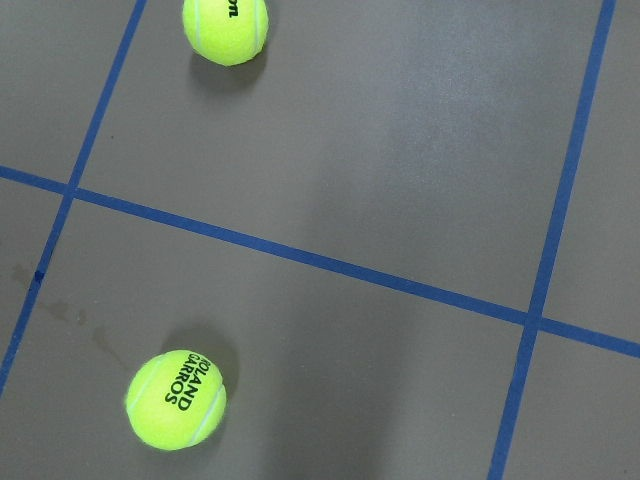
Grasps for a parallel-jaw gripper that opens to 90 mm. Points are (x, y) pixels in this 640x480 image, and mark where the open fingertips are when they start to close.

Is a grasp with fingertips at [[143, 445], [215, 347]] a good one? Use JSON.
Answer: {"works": true}

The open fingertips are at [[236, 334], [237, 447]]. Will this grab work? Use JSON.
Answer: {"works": false, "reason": "misses"}

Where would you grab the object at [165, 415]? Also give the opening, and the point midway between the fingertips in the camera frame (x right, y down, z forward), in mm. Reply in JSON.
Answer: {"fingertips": [[160, 340], [201, 458]], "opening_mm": 89, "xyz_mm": [-102, 116, 335]}

